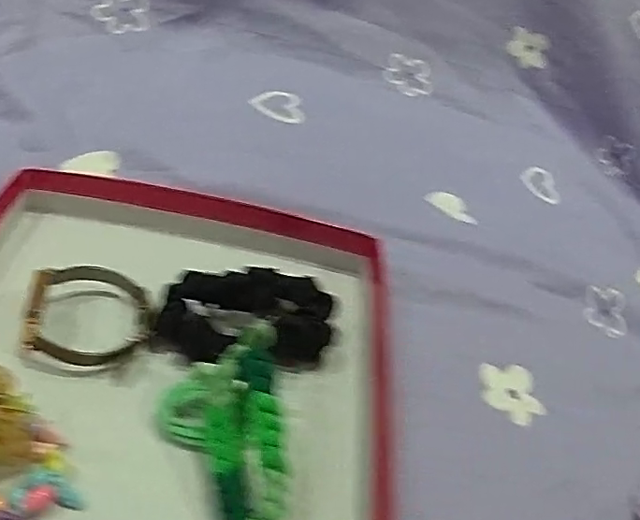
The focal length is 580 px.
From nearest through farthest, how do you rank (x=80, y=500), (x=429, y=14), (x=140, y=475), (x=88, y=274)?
1. (x=80, y=500)
2. (x=140, y=475)
3. (x=88, y=274)
4. (x=429, y=14)

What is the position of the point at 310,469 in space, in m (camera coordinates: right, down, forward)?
(-0.003, 0.088, 0.233)

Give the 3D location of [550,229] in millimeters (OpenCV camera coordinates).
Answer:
(190, -32, 453)

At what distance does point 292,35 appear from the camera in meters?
0.459

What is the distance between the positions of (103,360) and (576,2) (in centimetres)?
54.1

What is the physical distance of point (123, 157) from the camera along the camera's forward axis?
0.352m

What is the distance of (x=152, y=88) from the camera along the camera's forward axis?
0.389 metres

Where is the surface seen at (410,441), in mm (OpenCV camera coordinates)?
(44, 84, 260)

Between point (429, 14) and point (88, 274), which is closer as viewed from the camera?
point (88, 274)

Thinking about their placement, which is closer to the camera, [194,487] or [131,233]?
[194,487]

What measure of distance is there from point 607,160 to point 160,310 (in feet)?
1.645

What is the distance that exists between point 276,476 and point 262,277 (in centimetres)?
11.3

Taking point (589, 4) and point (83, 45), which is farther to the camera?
point (589, 4)

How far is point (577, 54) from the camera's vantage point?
520mm

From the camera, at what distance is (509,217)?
1.427 feet

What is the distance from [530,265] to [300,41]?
0.251 m

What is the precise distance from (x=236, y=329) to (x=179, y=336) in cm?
2.7

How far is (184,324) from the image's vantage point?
255 mm

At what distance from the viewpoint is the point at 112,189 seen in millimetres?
312

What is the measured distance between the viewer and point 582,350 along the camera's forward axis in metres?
0.361

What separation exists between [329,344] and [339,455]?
0.056m

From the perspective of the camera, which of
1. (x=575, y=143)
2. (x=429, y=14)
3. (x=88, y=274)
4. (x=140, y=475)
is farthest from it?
(x=575, y=143)

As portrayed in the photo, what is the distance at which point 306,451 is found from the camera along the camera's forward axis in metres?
0.240
